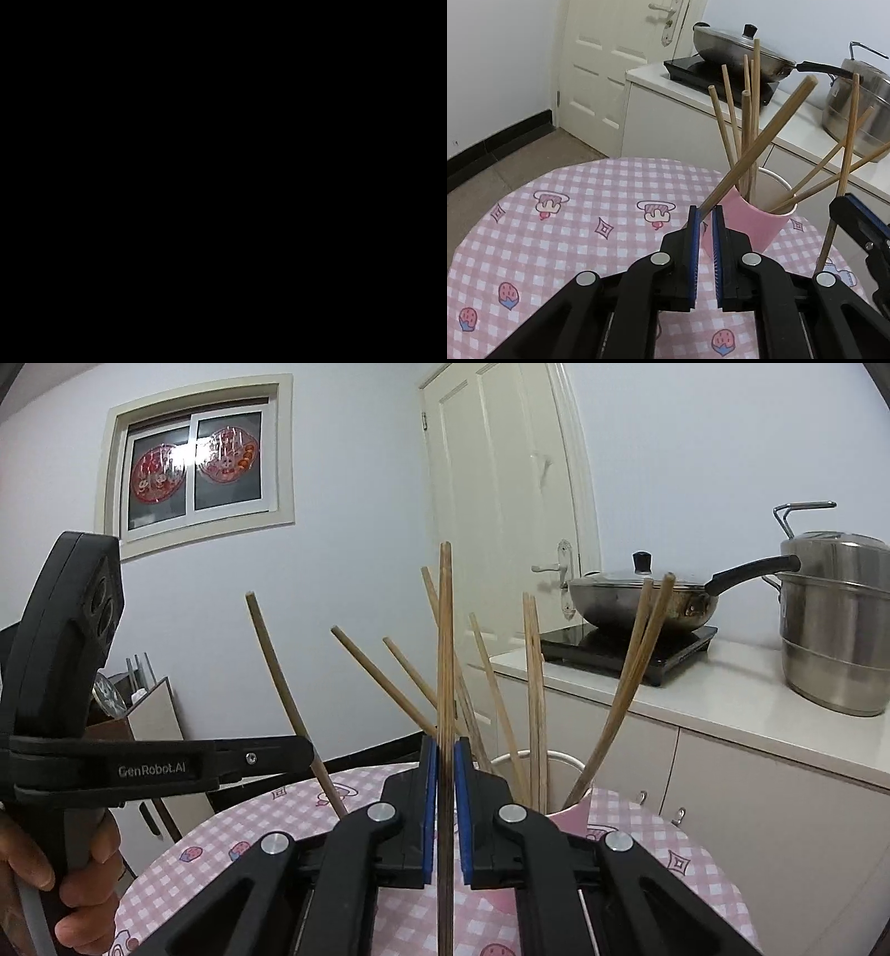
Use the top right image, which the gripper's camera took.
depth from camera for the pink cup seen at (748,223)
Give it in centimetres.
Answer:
Depth: 23.0 centimetres.
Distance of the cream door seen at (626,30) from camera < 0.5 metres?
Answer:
Nope.
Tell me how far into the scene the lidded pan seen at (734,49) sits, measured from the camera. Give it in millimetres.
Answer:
The camera is 505 millimetres from the lidded pan seen at (734,49).
